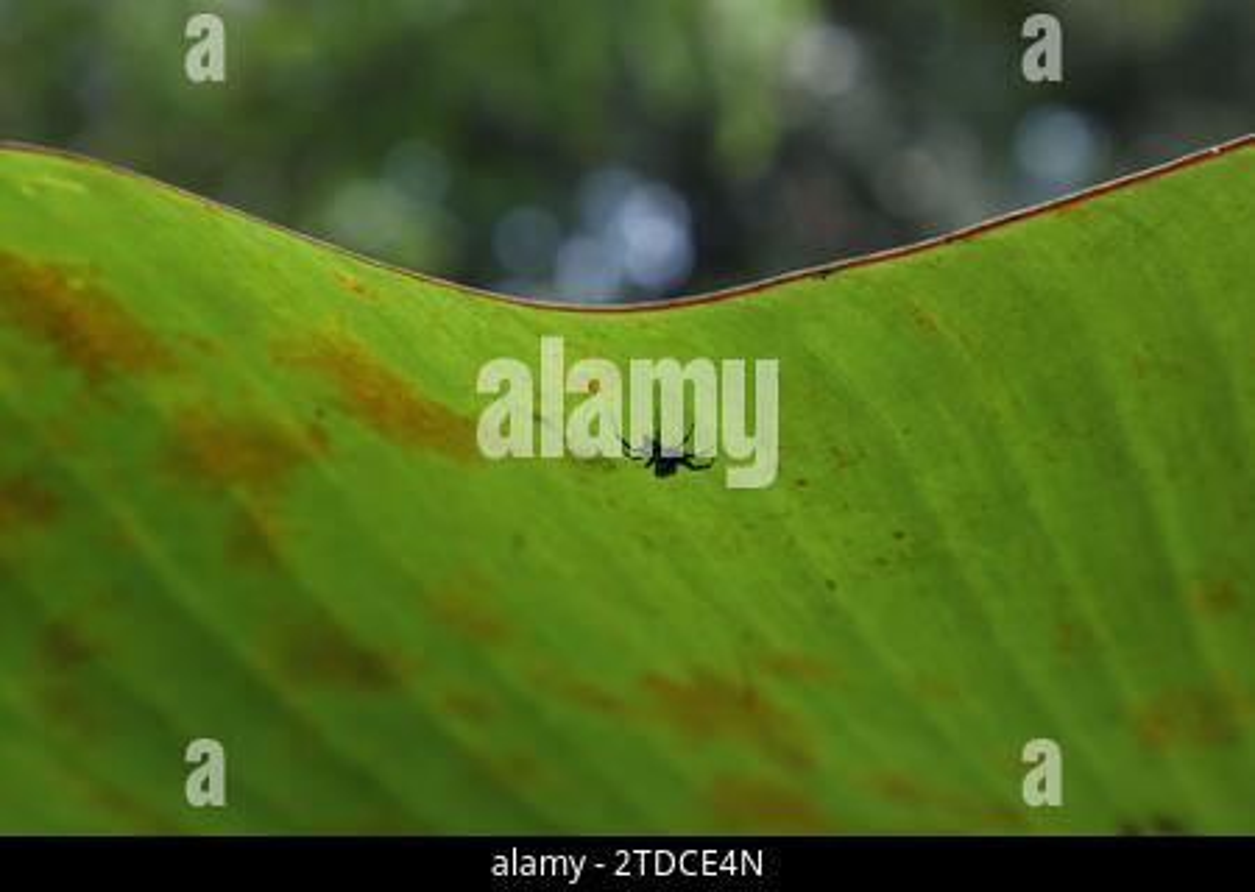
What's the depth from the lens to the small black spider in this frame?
Looking through the camera, the small black spider is about 362 millimeters away.

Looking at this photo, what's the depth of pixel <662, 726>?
The picture puts pixel <662, 726> at a depth of 343 millimeters.

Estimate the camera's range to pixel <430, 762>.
The camera sees pixel <430, 762> at a depth of 344 millimeters.

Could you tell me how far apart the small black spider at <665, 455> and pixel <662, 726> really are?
In the real scene, the small black spider at <665, 455> and pixel <662, 726> are separated by 37 millimeters, point to point.

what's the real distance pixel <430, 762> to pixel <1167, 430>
The real-world distance between pixel <430, 762> and pixel <1167, 430> is approximately 96 millimeters.

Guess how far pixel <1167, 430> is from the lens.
From where the picture was taken, pixel <1167, 430> is about 355 millimeters away.

